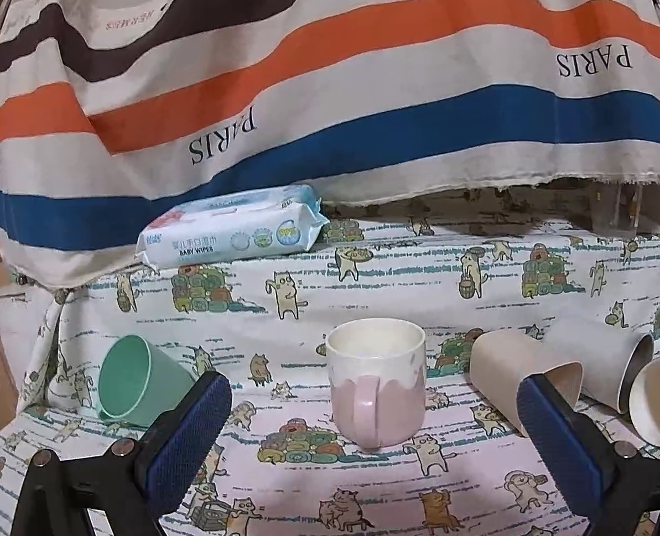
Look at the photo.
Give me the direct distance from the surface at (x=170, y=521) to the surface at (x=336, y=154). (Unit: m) 0.400
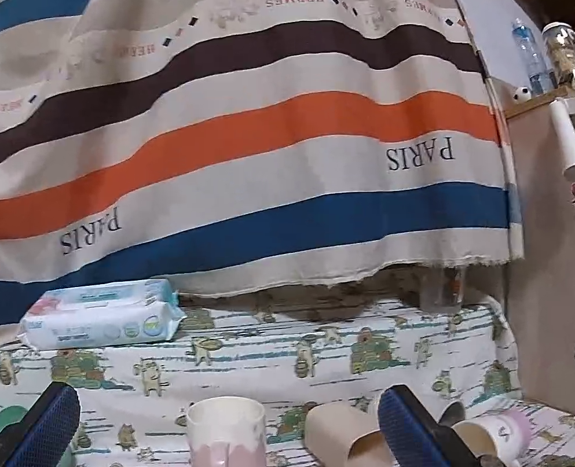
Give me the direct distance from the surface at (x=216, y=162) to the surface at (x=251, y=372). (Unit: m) 0.276
